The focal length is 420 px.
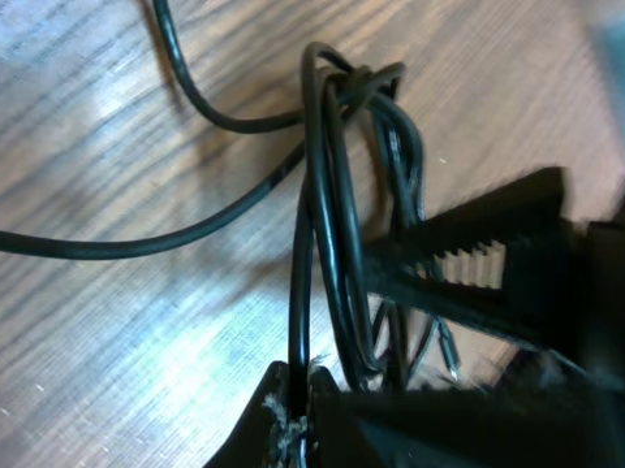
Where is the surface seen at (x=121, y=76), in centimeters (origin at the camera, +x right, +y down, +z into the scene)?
(-6.6, -5.4, 14.4)

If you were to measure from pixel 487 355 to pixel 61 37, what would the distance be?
350mm

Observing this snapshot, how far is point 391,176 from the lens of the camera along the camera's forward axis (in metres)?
0.22

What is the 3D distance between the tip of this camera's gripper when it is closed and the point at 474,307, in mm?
84

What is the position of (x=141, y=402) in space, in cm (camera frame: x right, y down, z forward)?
(-7.4, 7.3, 18.0)

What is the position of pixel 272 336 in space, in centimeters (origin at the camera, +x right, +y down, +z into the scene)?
(-2.0, 5.2, 21.3)

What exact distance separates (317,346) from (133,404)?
3.71 inches

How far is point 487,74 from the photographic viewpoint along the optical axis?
0.844 feet

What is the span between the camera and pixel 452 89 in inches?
9.57

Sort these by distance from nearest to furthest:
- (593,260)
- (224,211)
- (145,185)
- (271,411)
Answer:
(271,411) < (593,260) < (145,185) < (224,211)

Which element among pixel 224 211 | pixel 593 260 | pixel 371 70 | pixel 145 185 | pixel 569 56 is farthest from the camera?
pixel 569 56

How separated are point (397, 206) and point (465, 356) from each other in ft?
0.54

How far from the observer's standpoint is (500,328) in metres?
0.15

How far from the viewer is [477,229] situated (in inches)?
5.43

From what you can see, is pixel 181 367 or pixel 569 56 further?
pixel 569 56

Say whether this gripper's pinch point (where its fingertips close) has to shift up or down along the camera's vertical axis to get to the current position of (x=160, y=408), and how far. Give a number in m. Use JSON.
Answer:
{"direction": "down", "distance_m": 0.044}

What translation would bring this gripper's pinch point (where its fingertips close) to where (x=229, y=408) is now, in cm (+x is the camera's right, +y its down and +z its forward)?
(-3.9, 5.3, 11.4)

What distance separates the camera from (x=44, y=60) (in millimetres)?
131

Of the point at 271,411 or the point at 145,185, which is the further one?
the point at 145,185

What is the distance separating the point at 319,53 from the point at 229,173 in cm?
6.5

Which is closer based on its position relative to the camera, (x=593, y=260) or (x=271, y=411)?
(x=271, y=411)

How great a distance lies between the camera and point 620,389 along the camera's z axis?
0.08m

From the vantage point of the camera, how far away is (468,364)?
0.33 m

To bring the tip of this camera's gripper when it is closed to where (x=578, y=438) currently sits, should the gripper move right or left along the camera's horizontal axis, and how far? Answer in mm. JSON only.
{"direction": "right", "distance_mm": 47}

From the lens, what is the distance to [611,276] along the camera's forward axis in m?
0.11

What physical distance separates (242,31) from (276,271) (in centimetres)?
10.5

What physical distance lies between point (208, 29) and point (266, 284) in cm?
11.2
